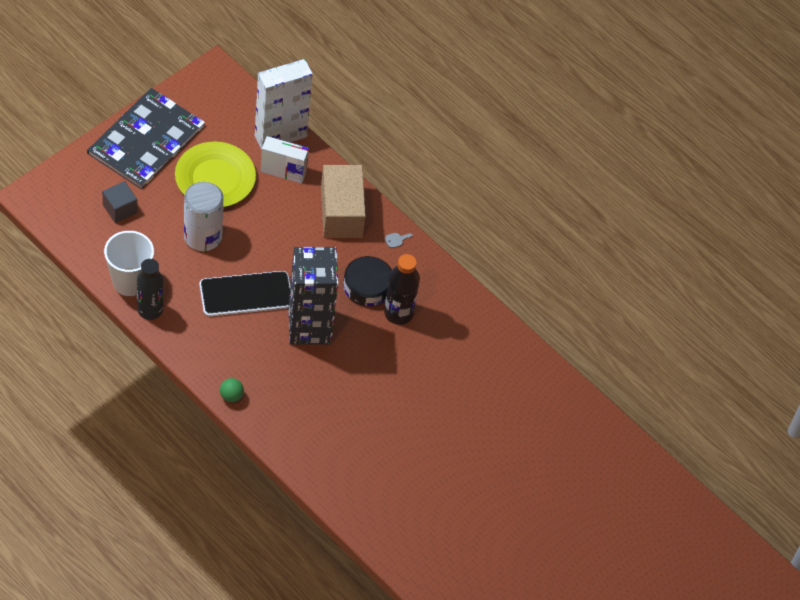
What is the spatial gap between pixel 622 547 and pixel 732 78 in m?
1.798

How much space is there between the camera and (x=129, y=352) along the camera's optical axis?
4.677 meters

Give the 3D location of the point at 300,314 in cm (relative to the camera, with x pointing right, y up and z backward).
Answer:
(-16.4, -2.4, -377.2)

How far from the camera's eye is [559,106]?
511.7cm

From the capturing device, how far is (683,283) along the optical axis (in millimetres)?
4889

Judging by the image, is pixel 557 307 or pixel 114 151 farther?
pixel 557 307

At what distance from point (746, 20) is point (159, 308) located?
2.009 meters

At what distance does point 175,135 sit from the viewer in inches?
159.38

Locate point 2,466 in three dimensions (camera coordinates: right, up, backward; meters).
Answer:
(-0.785, -0.329, -4.511)

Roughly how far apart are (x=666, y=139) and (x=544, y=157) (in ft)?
0.934

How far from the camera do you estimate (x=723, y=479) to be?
4640 mm

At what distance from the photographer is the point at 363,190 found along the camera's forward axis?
12.969ft

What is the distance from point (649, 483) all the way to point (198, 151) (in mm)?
989

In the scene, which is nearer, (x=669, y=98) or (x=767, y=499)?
(x=767, y=499)

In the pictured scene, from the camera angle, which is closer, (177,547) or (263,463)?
(263,463)

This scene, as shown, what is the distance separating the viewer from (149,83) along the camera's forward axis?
5050mm

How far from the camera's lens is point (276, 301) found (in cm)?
388.6
